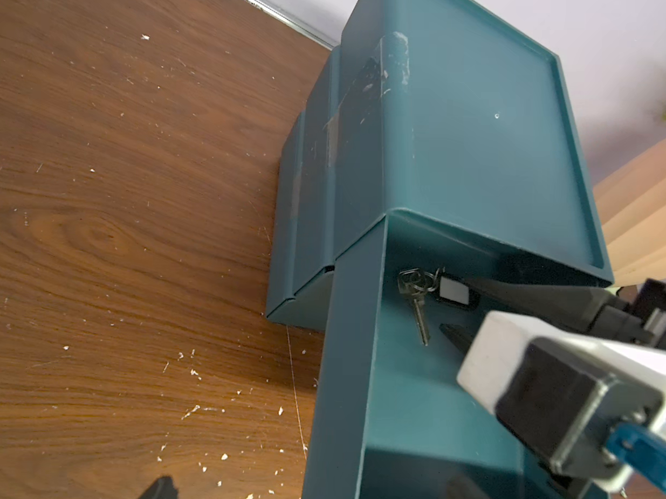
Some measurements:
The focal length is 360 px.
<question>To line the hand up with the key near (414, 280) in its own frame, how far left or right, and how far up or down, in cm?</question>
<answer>It's 7.6 cm to the right and 3.2 cm down.</answer>
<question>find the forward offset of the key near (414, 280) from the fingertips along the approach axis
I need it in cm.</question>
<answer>17.0 cm in the pointing direction.</answer>
